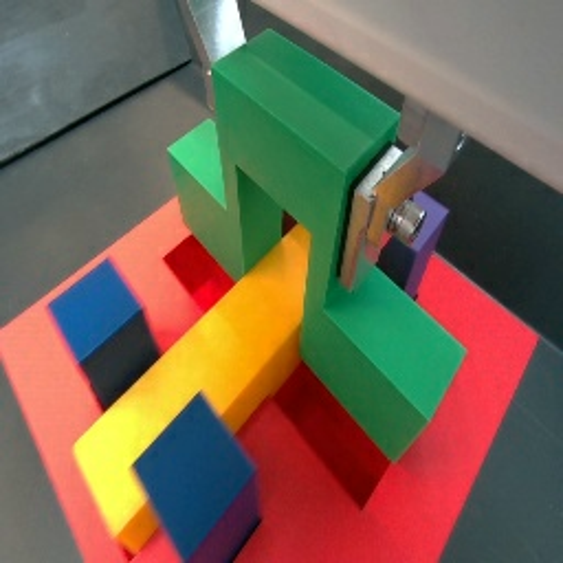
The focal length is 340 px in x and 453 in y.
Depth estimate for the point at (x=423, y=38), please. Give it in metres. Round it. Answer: 0.07 m from the camera.
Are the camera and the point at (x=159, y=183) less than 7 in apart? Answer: nope
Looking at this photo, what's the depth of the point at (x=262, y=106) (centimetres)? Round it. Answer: Maybe 11 cm.
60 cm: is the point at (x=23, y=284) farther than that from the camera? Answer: nope
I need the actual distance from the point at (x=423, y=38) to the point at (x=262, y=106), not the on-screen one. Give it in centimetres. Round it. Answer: roughly 6 cm
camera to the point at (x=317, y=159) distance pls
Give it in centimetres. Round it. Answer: Depth: 10 cm.
